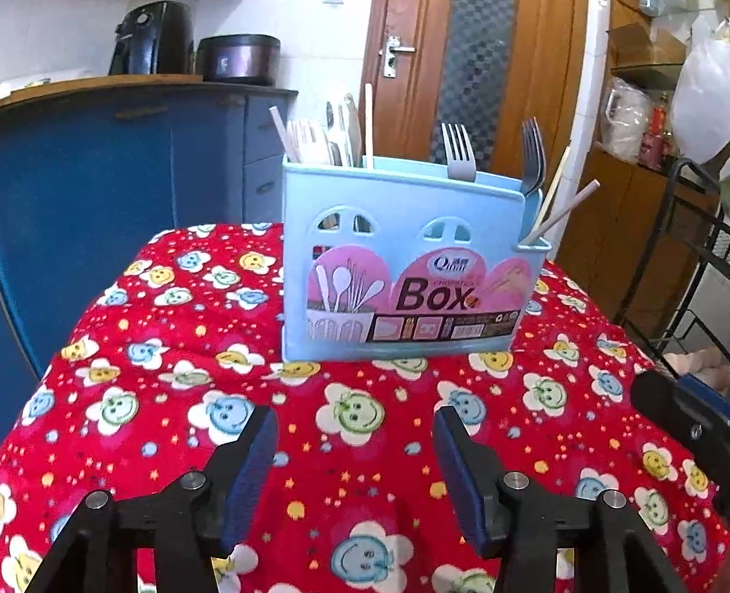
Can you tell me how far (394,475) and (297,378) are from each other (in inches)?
3.31

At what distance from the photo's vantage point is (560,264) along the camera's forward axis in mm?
1243

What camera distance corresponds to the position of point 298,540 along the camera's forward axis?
0.130 m

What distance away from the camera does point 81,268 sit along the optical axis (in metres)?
0.449

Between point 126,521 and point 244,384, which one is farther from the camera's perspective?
point 244,384

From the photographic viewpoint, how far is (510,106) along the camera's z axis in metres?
1.151

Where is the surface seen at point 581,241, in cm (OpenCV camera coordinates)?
(79.4, -21.6, 108.7)

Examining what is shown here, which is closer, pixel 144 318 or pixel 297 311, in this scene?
pixel 297 311

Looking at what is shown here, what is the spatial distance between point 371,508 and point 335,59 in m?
1.460

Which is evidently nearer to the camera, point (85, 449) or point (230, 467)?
point (230, 467)

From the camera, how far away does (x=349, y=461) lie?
172 millimetres

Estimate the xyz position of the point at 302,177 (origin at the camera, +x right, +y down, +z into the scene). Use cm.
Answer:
(-3.3, -6.4, 17.5)

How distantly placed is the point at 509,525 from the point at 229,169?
1.070 m

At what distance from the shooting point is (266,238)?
0.411 metres

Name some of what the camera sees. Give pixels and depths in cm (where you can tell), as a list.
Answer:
- wooden door (478,49): 105.1 cm
- red flowered tablecloth (366,443): 18.2 cm
- air fryer (151,39)
- light blue utensil box (411,269): 20.2 cm

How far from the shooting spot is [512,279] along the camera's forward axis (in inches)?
9.11

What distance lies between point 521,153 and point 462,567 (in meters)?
1.453

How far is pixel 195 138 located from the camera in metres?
0.715
